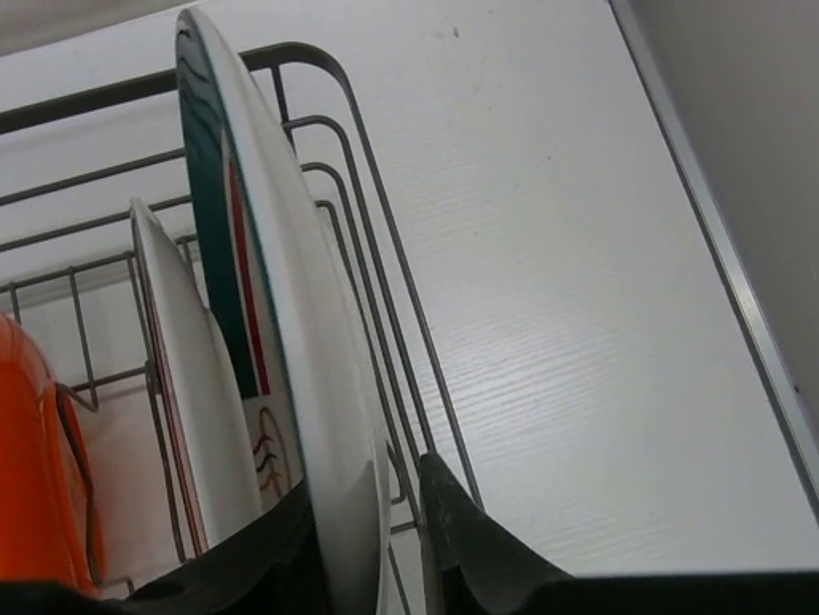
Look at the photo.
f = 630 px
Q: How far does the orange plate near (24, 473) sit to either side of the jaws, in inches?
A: left by 4.4
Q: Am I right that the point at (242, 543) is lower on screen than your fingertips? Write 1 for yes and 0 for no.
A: 1
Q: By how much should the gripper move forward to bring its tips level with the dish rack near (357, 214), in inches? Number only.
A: 8.5
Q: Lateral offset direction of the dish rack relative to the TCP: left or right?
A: left
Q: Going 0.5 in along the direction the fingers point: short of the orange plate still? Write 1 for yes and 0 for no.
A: 1
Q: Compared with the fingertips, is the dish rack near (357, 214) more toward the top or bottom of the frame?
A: top
